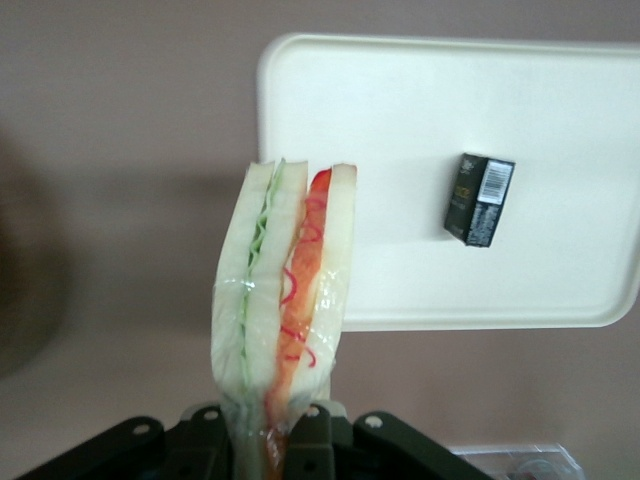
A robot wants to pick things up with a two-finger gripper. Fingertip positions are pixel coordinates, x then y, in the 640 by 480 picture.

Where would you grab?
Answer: [[452, 243], [498, 150]]

